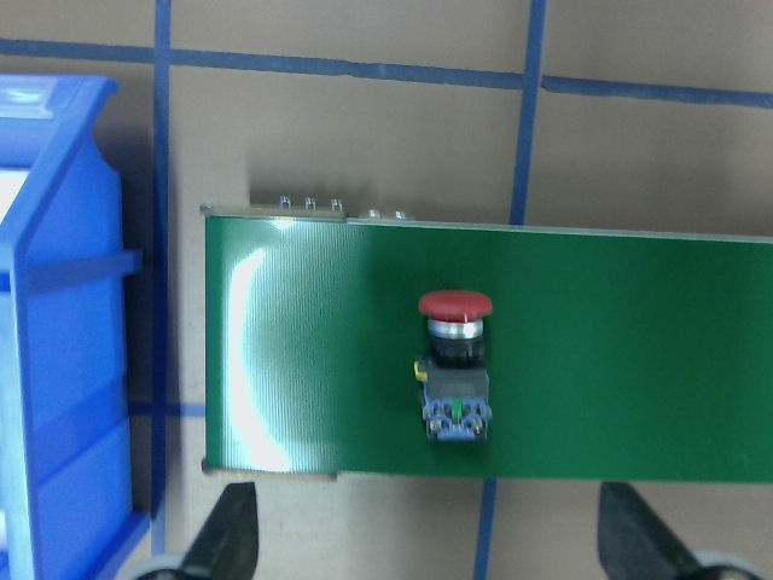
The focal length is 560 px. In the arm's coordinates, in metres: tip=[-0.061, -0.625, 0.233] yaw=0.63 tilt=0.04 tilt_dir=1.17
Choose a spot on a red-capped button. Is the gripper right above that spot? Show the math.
Red-capped button: at (443, 305)
Going straight down, the gripper lands at: (404, 365)
Offset right in the picture: about 0.022 m
Offset up in the picture: about 0.036 m
Picture right, in the arm's axes = (cos(yaw), sin(yaw)) = (cos(0.63), sin(0.63)) = (0.808, 0.589)
Picture up, in the arm's axes = (-sin(yaw), cos(yaw)) = (-0.589, 0.808)
Move = offset right * picture right + offset up * picture up = 0.022 * (0.808, 0.589) + 0.036 * (-0.589, 0.808) = (-0.003, 0.042) m
New position = tip + move = (-0.061, -0.625) + (-0.003, 0.042) = (-0.064, -0.583) m
Distance to move = sqrt((-0.003)^2 + 0.042^2) = 0.042 m
Lined up (within 0.02 m)? 0.042 >= 0.02, so no
